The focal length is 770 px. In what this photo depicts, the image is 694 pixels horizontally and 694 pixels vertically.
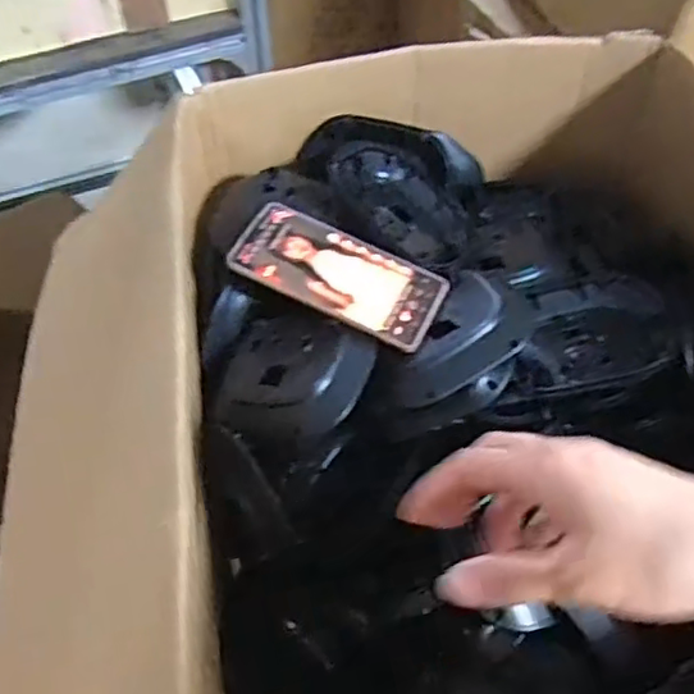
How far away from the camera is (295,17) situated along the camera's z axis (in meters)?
1.247

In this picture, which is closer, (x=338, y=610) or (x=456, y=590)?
(x=456, y=590)

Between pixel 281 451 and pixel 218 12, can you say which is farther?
pixel 218 12

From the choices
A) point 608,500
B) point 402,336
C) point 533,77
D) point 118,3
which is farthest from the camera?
point 118,3

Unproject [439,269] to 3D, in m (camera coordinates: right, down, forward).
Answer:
(0.077, -0.064, 0.635)

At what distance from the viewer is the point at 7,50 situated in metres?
1.097

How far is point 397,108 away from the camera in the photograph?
0.721 meters

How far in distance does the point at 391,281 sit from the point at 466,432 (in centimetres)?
15.0

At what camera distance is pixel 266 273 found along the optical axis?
0.609 meters

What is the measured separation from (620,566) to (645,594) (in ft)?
0.045

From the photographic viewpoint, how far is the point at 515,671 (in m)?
0.596

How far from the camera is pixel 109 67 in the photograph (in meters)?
1.101

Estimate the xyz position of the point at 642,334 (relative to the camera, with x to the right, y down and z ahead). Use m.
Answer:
(0.233, -0.010, 0.604)

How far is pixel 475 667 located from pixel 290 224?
38.2 centimetres

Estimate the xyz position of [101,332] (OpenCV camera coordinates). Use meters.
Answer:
(-0.182, -0.011, 0.575)

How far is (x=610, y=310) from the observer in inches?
24.42

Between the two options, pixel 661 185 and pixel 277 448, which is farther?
pixel 661 185

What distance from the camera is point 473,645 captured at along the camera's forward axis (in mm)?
609

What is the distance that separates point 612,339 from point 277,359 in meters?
0.268

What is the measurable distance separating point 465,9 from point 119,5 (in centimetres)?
48.3

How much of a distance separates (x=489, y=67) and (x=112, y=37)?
0.615m

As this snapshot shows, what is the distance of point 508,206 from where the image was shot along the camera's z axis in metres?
0.732

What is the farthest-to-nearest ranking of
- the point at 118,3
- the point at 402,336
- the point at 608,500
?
the point at 118,3, the point at 402,336, the point at 608,500
